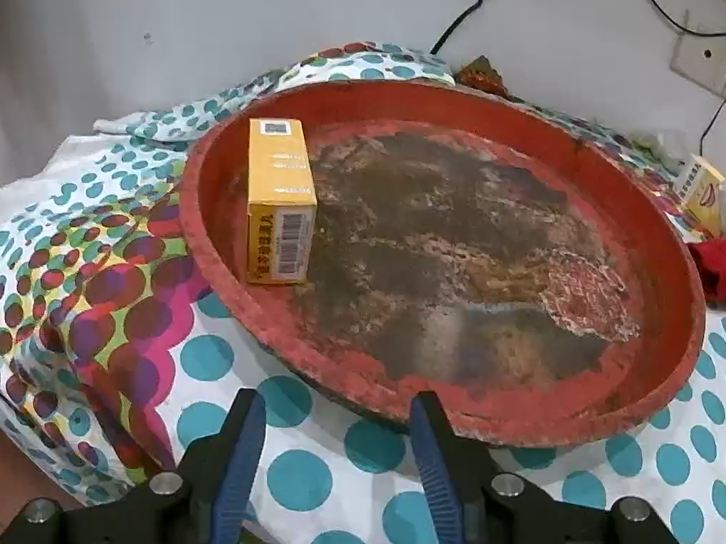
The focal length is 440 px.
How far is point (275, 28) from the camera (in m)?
0.527
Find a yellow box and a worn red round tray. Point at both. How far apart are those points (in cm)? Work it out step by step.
Yellow box: pixel (279, 201), depth ≈ 18.7 cm
Worn red round tray: pixel (677, 247), depth ≈ 23.0 cm
Gap across the image ≈ 25.6 cm
Depth gap = 23.0 − 18.7 = 4.3 cm
Distance = √(gap across the image² + depth gap²) = √(25.6² + 4.3²) = 26.0 cm
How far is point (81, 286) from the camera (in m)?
0.210
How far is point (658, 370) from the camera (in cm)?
18.2
